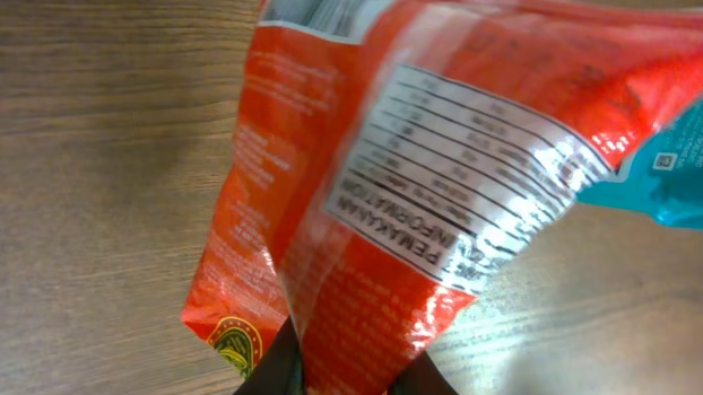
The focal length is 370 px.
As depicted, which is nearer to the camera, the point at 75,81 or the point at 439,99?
the point at 439,99

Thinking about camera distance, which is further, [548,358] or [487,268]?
[548,358]

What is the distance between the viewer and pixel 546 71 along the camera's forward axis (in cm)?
6.0

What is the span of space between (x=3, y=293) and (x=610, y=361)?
0.41 m

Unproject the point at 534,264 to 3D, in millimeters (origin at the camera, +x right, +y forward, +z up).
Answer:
(130, 261, -48)

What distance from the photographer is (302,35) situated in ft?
0.27

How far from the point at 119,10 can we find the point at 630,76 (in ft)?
0.63

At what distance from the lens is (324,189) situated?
0.238 feet

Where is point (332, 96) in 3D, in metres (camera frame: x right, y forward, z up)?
(-0.004, 0.075, 0.021)

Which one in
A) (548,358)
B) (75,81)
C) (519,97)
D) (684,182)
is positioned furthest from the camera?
(548,358)

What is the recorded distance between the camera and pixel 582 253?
0.901 ft

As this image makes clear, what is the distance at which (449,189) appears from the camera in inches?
2.40

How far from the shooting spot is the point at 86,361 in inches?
6.99

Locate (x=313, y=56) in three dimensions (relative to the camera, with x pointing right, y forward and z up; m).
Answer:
(-0.008, 0.079, 0.030)

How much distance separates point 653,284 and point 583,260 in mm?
87

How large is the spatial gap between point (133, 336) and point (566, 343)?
0.30 meters

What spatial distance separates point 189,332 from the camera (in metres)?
0.19

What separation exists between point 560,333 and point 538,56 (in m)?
0.28

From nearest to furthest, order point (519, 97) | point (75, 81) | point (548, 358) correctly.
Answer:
point (519, 97), point (75, 81), point (548, 358)

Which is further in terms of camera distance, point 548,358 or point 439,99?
point 548,358

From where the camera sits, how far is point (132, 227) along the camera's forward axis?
0.18m

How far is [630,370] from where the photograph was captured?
12.24 inches

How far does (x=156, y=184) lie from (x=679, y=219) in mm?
215
